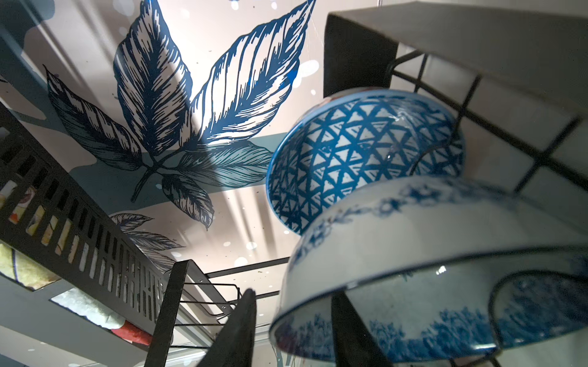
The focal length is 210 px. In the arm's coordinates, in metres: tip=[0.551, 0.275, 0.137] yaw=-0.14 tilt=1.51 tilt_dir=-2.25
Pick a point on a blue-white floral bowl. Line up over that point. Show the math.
Blue-white floral bowl: pixel (360, 139)
Going straight down, the gripper lands at: (493, 271)
Offset right in the image ~ -0.078 m
Offset up in the image ~ -0.060 m, ignoring height (the point only appears above the landing spot because of the viewpoint)
Image right, in the arm's axes = (cos(yaw), sin(yaw)) = (cos(-0.14), sin(-0.14)) = (0.990, -0.140)
Image up, in the arm's axes = (-sin(yaw), cos(yaw)) = (0.140, 0.990)
Move = offset right * image right + offset up * image up = -0.078 * (0.990, -0.140) + (-0.060) * (0.140, 0.990) = (-0.086, -0.048) m
Goal = tip + move = (0.551, 0.275) + (-0.086, -0.048) = (0.465, 0.227) m
Distance to move = sqrt((-0.086)**2 + (-0.048)**2) = 0.098 m
Lined up before the move (within 0.02 m)? 0.098 >= 0.02, so no
